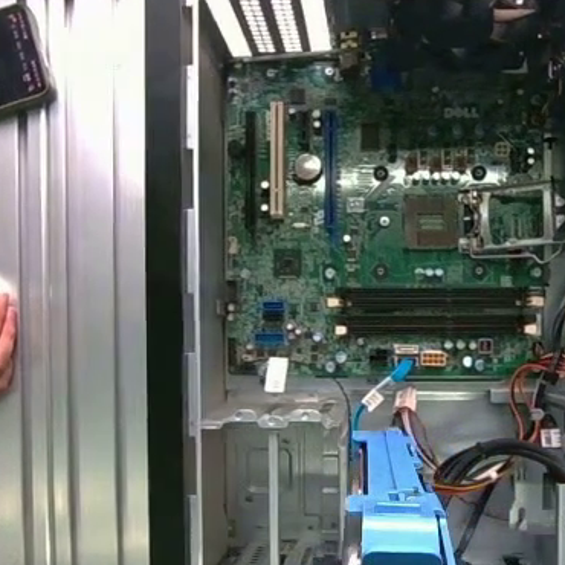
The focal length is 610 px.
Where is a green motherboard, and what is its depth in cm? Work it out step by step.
Location: (385, 206)
Opposite edges: (228, 218), (548, 222)
Apparent size = √((548 - 228)² + (222 - 218)²) = 320 px
Real size ≈ 24.3 cm
Depth = focal length · real size / apparent size = 610 · 24.3 / 320 = 46.3 cm
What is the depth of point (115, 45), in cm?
48.8
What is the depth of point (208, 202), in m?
0.43
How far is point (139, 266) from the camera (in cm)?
49.0
